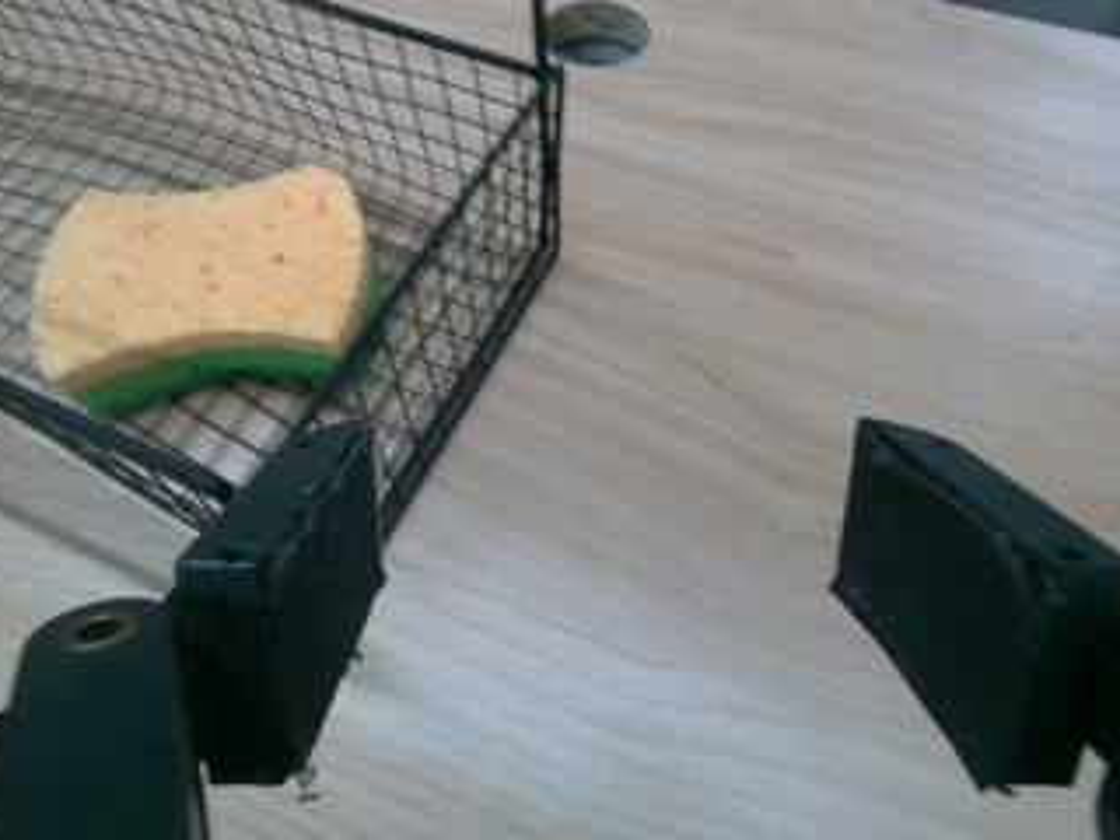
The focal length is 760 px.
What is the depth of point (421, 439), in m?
0.230
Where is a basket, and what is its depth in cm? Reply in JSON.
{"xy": [134, 96], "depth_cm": 31.7}
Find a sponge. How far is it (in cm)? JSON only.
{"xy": [201, 288], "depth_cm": 22.9}
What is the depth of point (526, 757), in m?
0.188
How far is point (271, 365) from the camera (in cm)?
23.1
